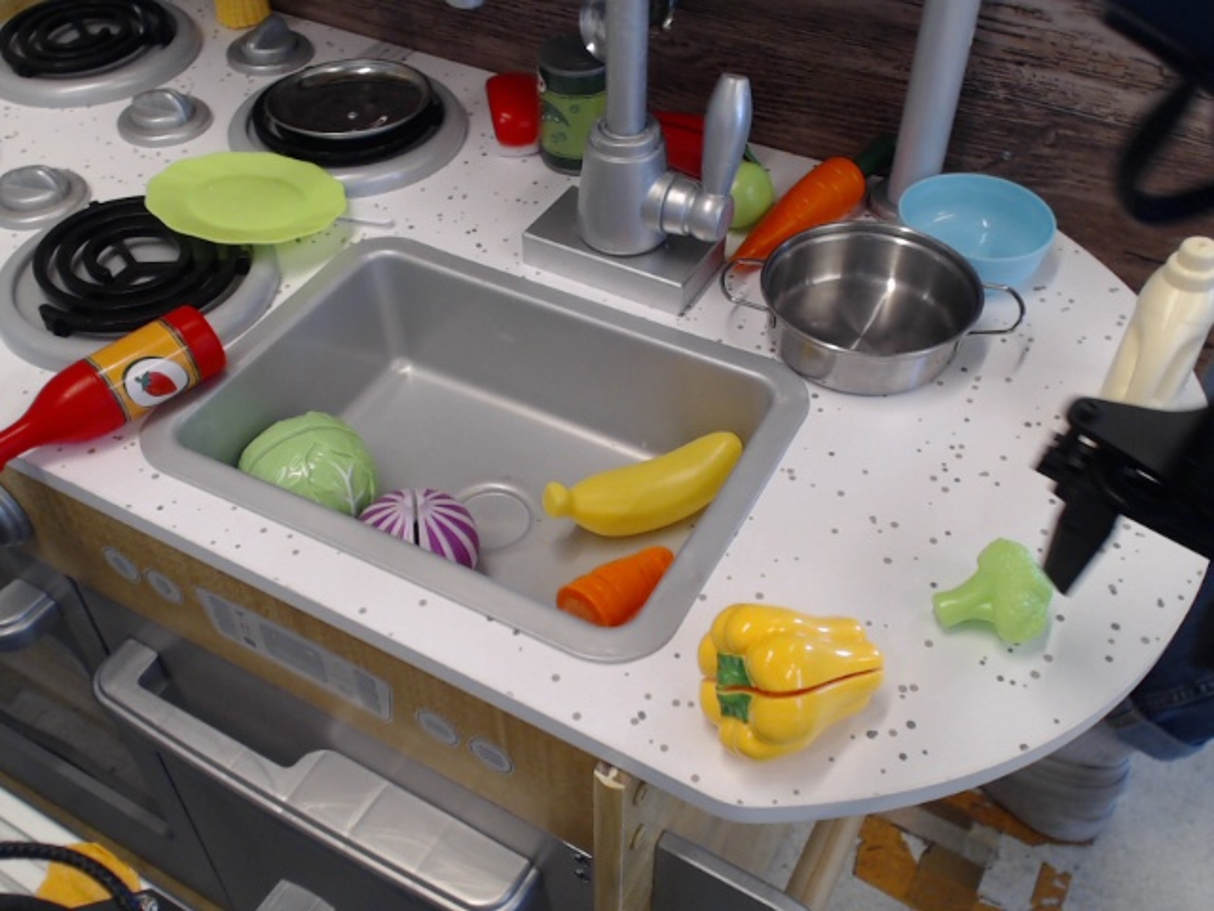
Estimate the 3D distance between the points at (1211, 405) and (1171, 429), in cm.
1.9
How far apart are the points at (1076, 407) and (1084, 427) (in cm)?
0.7
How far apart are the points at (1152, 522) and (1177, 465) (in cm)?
2.5
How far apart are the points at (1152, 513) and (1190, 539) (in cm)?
1.4
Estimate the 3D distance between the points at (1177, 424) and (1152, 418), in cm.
0.7
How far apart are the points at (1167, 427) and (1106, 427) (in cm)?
1.9
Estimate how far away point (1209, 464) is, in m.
0.317
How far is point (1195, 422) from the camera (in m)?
0.342
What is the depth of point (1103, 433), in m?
0.336
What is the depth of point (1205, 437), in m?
0.334
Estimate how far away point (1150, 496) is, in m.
0.347
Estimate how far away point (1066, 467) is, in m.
0.353
